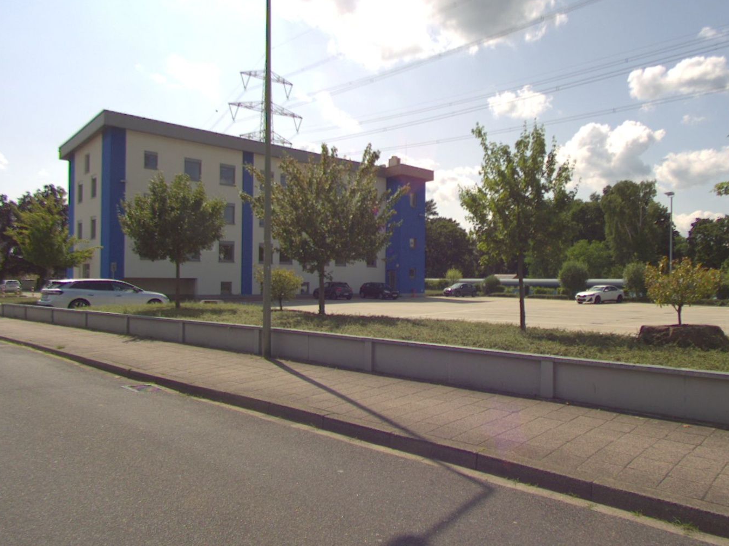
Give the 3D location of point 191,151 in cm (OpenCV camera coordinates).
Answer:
(-1323, -906, 4247)

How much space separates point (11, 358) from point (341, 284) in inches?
1427

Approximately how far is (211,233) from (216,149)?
28294 millimetres

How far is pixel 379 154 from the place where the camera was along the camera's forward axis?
599 inches

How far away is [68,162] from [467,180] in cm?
4588

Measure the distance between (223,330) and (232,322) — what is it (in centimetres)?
35

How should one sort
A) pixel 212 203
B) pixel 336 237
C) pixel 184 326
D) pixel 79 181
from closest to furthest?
1. pixel 184 326
2. pixel 336 237
3. pixel 212 203
4. pixel 79 181

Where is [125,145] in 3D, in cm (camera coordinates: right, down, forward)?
(-1681, -876, 3932)

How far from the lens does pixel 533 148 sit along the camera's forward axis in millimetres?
9803

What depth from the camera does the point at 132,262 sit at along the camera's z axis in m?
39.6

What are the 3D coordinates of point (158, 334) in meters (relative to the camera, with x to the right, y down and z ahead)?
(-4.22, 1.24, 11.43)

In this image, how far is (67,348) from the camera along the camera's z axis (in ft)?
34.3

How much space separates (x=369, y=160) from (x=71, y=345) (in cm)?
843

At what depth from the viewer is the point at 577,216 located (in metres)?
9.96

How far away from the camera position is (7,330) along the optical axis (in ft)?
43.6

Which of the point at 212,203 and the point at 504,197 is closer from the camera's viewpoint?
the point at 504,197

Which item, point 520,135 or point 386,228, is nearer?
point 520,135

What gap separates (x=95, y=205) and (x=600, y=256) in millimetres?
54668

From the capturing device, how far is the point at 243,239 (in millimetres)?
45180

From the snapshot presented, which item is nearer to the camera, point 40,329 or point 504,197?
point 504,197

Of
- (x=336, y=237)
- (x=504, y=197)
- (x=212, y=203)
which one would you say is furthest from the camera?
(x=212, y=203)

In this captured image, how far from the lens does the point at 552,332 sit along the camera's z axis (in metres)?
6.91

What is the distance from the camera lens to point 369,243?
13.3m
